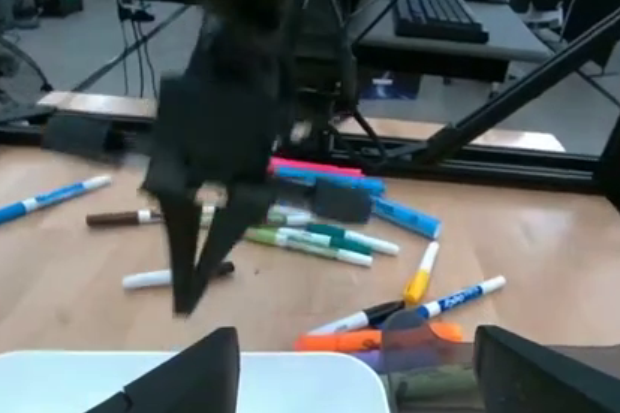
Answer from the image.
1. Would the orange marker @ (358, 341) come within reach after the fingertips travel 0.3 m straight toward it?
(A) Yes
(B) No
A
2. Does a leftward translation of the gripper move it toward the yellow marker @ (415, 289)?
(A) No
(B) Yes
A
